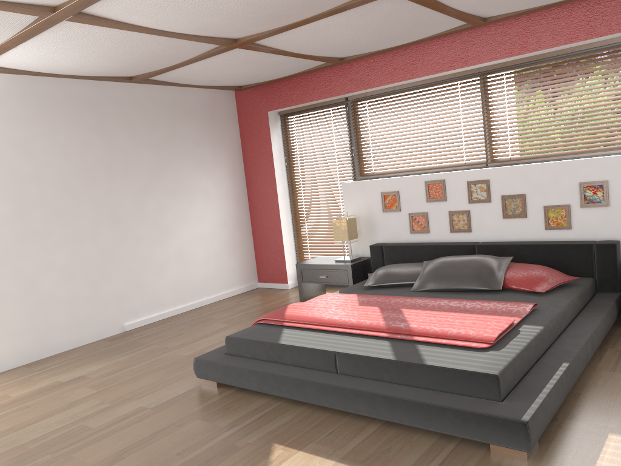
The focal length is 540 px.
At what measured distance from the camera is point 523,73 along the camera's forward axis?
4.67 m

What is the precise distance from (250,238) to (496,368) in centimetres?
447

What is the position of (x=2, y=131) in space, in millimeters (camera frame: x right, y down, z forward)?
(-2551, -837, 4457)

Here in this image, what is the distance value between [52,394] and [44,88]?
2642 millimetres

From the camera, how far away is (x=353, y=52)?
4808 millimetres

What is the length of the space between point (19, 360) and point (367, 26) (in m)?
3.89

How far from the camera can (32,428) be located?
10.6 ft

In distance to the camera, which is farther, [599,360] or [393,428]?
[599,360]

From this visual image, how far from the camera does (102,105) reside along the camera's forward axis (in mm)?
5162

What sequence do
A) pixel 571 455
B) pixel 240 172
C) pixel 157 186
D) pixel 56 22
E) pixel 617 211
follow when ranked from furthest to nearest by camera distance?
pixel 240 172
pixel 157 186
pixel 617 211
pixel 56 22
pixel 571 455

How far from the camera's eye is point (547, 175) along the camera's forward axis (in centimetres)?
436

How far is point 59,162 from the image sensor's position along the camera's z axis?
4823 mm

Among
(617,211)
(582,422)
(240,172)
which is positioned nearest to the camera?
(582,422)

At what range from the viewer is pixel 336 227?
5376mm

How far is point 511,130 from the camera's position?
4.75 m

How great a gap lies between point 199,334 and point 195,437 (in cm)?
206

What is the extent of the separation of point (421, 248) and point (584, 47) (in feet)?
6.91

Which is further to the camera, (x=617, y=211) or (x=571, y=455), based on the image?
(x=617, y=211)

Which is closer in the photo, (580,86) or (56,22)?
(56,22)

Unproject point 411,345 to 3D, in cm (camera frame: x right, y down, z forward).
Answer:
(56, 63, 300)

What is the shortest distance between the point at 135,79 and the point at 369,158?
2429mm

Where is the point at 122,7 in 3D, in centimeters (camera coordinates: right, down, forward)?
(-106, -127, 304)

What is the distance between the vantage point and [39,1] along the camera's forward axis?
2.86 metres
